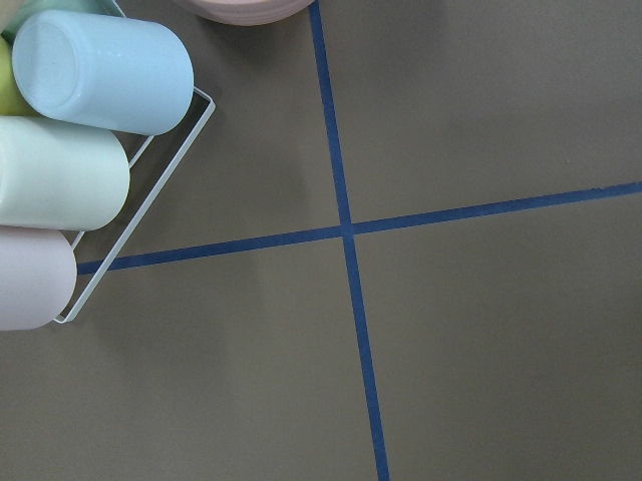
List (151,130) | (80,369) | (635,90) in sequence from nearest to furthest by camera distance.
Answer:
(151,130)
(80,369)
(635,90)

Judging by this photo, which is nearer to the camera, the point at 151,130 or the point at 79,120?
the point at 79,120

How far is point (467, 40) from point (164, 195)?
308mm

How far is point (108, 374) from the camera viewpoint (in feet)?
1.32

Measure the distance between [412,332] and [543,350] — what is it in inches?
4.65

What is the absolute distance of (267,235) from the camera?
412 millimetres

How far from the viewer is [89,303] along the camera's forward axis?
1.325 ft

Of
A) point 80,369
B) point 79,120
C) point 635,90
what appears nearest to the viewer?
point 79,120

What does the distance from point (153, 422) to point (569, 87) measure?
47.6cm

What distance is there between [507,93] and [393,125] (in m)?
0.11

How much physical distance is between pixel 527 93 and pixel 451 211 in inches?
5.10

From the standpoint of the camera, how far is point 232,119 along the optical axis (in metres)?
0.41

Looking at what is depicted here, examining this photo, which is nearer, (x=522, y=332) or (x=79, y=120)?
(x=79, y=120)

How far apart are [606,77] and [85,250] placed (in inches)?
19.43

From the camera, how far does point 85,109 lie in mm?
261

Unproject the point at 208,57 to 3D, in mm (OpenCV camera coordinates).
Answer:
(-101, -166, 417)

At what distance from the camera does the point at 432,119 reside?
42.1cm

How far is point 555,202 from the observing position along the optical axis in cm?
42.2

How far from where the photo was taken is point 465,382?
41.2cm

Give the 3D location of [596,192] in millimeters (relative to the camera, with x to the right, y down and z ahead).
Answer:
(250, -46, 423)

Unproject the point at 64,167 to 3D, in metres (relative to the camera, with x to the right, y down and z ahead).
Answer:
(-0.153, -0.045, 0.277)

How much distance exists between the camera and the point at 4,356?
40.0cm

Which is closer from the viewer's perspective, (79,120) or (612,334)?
(79,120)
